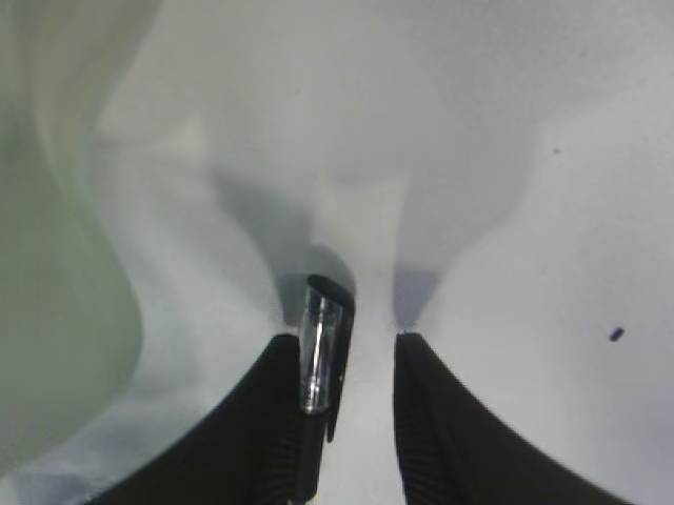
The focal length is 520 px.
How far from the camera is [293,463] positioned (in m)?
0.11

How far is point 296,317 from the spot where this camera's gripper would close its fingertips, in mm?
22

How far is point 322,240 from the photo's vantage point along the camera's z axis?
126mm

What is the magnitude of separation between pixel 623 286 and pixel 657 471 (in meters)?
0.06

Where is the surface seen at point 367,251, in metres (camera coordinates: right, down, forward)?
(0.007, 0.004, 0.127)

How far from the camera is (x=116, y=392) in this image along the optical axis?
5.75 inches

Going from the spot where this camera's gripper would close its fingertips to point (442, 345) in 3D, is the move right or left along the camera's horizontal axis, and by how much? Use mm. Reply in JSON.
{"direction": "right", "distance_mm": 25}

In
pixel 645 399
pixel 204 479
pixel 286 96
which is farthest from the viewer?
pixel 645 399

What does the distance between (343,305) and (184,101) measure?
0.192ft

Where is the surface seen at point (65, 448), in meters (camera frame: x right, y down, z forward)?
(-0.080, 0.063, 0.154)

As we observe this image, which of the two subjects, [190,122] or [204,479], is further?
[190,122]

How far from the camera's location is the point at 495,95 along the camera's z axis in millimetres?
112

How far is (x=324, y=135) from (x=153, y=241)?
0.05 meters

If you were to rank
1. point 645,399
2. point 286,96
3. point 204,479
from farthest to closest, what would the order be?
1. point 645,399
2. point 286,96
3. point 204,479

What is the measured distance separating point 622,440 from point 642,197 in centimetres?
7.1

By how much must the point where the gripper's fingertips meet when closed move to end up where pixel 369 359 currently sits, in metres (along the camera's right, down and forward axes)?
(0.006, 0.001, 0.018)

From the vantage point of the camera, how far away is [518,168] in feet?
0.39

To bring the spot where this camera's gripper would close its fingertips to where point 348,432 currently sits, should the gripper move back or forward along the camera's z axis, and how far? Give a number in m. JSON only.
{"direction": "forward", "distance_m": 0.027}

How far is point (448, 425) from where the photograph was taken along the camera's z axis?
80mm

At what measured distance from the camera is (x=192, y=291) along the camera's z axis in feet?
0.44

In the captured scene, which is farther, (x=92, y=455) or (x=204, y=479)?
(x=92, y=455)

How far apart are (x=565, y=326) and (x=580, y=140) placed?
48 millimetres

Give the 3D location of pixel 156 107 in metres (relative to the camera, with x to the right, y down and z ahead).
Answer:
(-0.040, -0.028, 0.116)

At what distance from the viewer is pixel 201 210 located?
125mm

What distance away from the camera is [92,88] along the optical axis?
115mm

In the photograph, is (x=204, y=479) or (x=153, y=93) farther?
(x=153, y=93)

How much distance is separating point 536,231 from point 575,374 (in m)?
0.04
